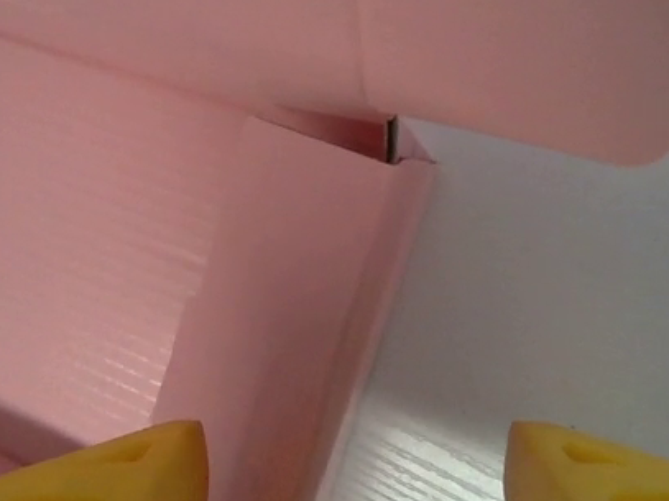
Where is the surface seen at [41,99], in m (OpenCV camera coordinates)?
(-0.067, -0.035, 0.146)

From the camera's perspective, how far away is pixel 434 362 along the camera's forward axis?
126 mm

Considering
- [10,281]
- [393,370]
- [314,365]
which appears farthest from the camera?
[10,281]

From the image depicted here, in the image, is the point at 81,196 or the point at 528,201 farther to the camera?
the point at 81,196

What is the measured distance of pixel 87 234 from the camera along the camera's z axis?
0.476 feet

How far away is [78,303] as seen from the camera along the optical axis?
14.7 centimetres

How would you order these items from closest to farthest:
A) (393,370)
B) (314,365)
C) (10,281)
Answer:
(314,365)
(393,370)
(10,281)

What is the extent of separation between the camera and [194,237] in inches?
5.40

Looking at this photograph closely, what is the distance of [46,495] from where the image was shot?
7.4cm

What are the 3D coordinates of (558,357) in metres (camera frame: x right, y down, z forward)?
(0.042, 0.020, 0.119)

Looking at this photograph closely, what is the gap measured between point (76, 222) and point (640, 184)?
118mm

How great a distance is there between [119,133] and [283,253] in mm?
59

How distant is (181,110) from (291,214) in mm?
47

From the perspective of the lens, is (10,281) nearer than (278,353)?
No

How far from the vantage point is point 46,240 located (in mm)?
148

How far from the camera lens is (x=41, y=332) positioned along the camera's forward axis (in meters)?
0.150

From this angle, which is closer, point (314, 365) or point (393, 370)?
point (314, 365)

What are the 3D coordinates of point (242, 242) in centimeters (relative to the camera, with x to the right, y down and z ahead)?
(-1.5, -0.2, 10.9)

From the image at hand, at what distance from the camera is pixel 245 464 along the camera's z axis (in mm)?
110

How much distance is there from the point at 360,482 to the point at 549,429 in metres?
0.055

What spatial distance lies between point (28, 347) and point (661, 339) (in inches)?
5.30

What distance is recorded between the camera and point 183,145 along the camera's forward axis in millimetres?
137
